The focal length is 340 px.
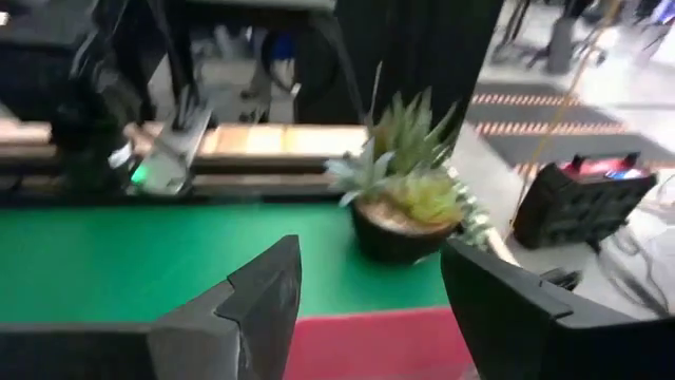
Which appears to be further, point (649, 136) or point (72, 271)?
point (649, 136)

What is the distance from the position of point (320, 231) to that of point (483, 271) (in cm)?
26.2

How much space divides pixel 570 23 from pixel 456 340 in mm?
4373

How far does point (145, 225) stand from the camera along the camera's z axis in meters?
0.318

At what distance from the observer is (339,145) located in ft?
1.553

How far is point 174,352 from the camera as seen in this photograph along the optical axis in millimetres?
39

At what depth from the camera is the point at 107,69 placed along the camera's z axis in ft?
0.939

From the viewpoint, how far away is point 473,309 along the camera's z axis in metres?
0.086

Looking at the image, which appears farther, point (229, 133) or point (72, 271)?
point (229, 133)

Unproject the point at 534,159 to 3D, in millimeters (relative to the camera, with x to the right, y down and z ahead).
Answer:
(1237, -202, 2198)

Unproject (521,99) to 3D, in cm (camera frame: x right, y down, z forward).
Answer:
(159.8, -81.7, 304.0)

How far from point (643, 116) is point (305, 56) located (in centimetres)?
330.1

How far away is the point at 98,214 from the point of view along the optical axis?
1.058 ft

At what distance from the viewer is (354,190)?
276 millimetres

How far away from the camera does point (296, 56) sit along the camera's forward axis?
1255 mm

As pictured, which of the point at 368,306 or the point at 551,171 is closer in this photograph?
the point at 368,306

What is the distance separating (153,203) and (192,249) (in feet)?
0.250

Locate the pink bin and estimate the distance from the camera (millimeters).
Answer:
[368, 343], 198 millimeters
